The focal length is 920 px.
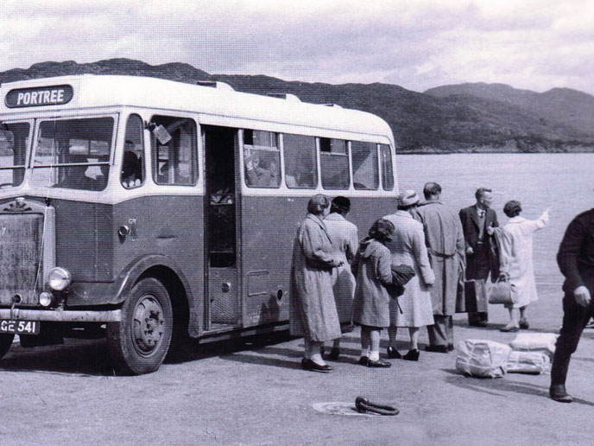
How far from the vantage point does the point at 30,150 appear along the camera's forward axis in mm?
9458

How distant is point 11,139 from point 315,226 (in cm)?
333

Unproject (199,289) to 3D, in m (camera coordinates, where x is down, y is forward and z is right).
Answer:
(0.73, 10.08, -1.07)

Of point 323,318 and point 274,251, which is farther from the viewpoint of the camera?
point 274,251

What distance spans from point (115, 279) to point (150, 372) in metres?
1.13

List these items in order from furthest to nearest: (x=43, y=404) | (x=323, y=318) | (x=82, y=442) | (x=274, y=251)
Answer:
1. (x=274, y=251)
2. (x=323, y=318)
3. (x=43, y=404)
4. (x=82, y=442)

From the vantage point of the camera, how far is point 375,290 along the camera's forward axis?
31.5 feet

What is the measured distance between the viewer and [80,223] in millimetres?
9008

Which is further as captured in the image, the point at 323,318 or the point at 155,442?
the point at 323,318

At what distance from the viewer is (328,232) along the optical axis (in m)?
10.2

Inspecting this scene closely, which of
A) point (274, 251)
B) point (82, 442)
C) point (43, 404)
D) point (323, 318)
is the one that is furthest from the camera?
point (274, 251)

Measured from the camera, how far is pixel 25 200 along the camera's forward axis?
30.4 feet

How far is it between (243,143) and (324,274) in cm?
210

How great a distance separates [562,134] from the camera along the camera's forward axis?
6.01 meters

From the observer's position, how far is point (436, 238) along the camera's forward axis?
35.0ft

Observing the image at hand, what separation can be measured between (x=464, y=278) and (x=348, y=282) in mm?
1558

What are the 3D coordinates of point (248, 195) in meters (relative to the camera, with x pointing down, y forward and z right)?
(-0.32, 10.68, -0.57)

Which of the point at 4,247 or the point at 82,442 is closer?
the point at 82,442

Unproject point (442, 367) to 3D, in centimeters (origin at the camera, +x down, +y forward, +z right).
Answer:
(152, 963, 152)

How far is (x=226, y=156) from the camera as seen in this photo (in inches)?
421

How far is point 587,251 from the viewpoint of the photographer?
288 inches

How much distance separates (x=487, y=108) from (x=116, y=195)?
3.64 meters

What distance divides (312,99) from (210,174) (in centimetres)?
966
